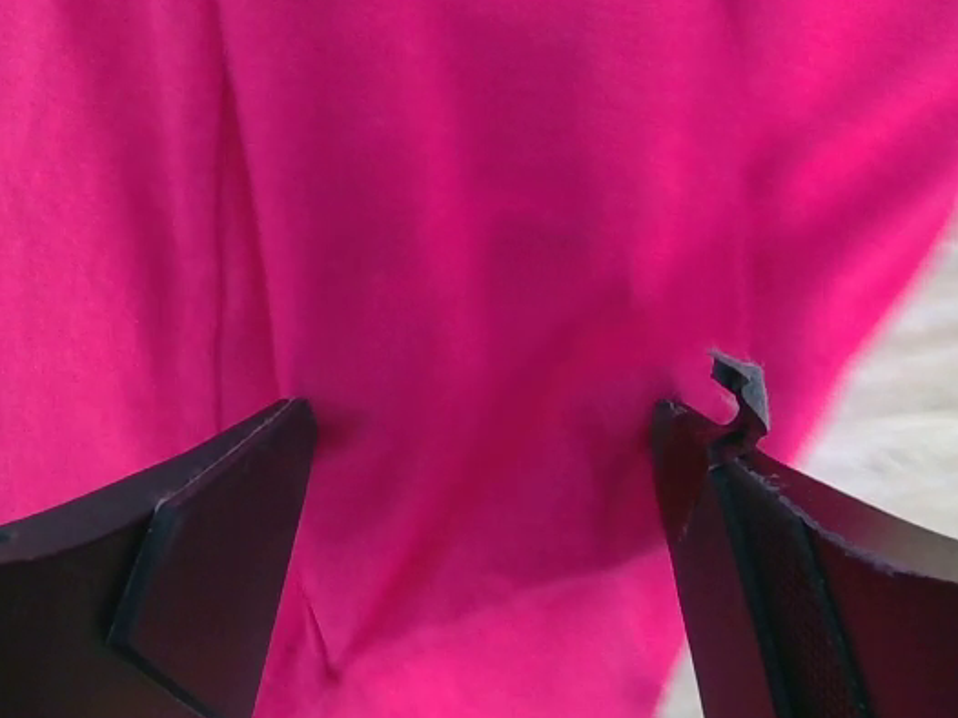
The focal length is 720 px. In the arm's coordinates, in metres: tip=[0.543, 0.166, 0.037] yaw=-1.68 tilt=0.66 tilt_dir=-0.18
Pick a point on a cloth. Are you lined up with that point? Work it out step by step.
Cloth: at (448, 172)
Going straight down, the gripper lands at: (475, 409)
Gap right in the image ≈ -0.007 m
Gap up in the image ≈ 0.051 m
Image right, in the arm's axes = (cos(yaw), sin(yaw)) = (cos(-1.68), sin(-1.68)) = (-0.109, -0.994)
Image up, in the arm's axes = (-sin(yaw), cos(yaw)) = (0.994, -0.109)
Move = gap right × image right + gap up × image up = -0.007 × (-0.109, -0.994) + 0.051 × (0.994, -0.109) = (0.051, 0.001) m
Target = tip + move = (0.543, 0.166) + (0.051, 0.001) = (0.594, 0.167) m
Distance to move = √(0.051² + 0.001²) = 0.051 m
Lined up (within 0.02 m)? 0.051 ≥ 0.02, so no
